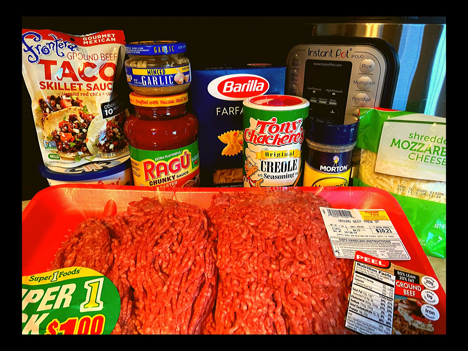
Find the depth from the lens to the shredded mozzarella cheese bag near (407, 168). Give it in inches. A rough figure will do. 16 in
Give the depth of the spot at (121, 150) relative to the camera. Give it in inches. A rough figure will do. 18 in
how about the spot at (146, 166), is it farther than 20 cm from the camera yes
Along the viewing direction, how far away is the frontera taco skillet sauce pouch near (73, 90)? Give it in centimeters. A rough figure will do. 43 cm
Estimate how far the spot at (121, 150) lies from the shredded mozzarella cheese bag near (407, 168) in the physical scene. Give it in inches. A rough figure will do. 13 in
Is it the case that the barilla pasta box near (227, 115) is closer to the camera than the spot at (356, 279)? no
